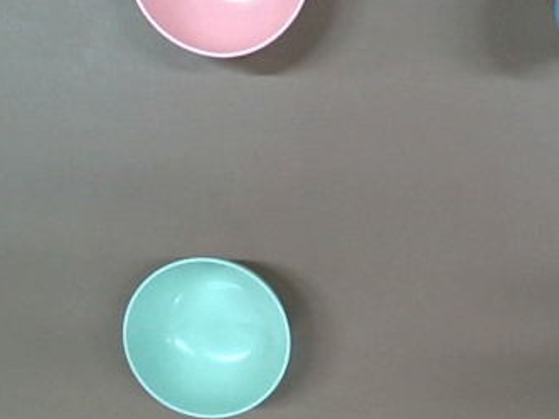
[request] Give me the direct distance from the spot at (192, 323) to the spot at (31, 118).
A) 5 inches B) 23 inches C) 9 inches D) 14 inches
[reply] C
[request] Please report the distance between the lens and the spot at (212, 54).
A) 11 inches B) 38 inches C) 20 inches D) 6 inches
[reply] C
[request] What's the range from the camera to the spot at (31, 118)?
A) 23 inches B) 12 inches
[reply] A
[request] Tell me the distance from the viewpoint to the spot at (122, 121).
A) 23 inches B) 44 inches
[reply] A
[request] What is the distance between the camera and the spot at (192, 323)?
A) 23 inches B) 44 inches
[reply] A
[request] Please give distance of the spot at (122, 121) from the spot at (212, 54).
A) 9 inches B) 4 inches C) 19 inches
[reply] B
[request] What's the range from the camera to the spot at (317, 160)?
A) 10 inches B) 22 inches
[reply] B
